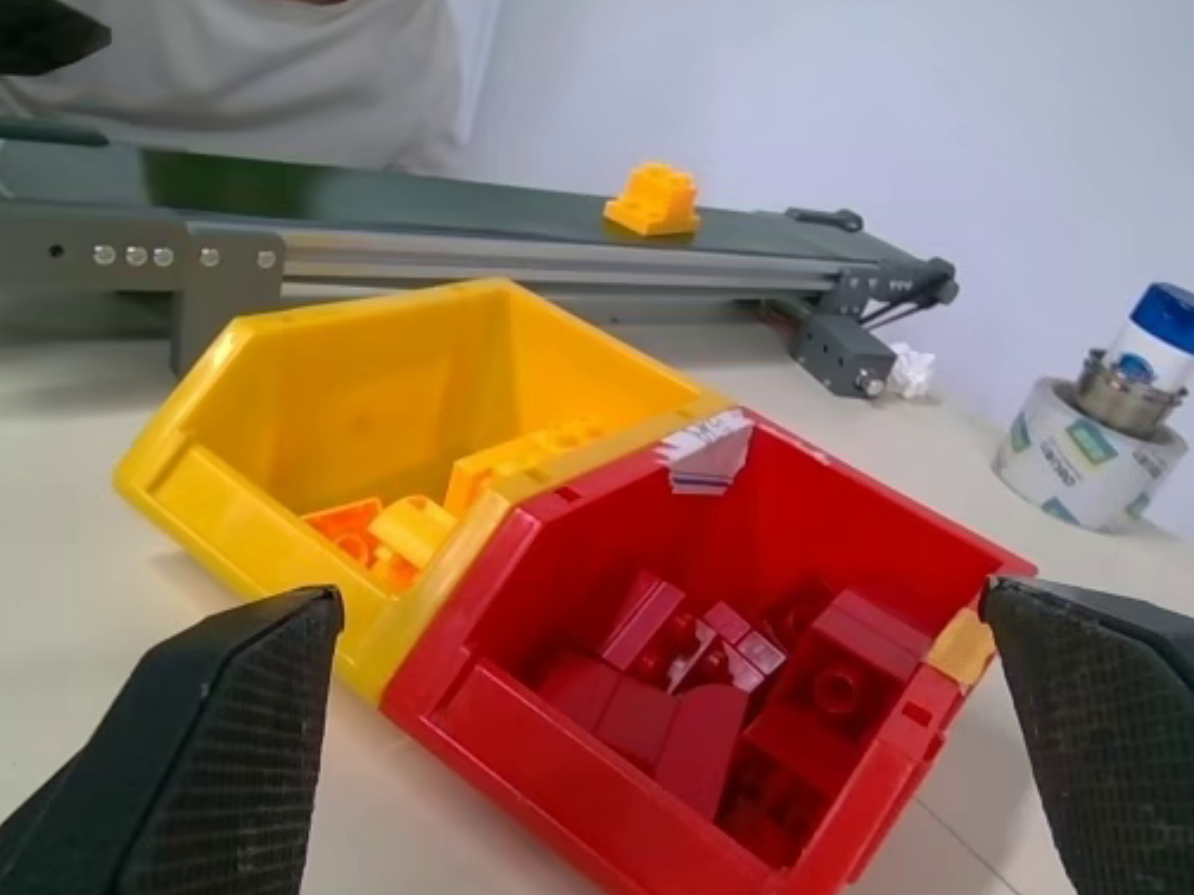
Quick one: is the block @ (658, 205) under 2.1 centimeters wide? No.
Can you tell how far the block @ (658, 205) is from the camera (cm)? Around 56.4 centimeters.
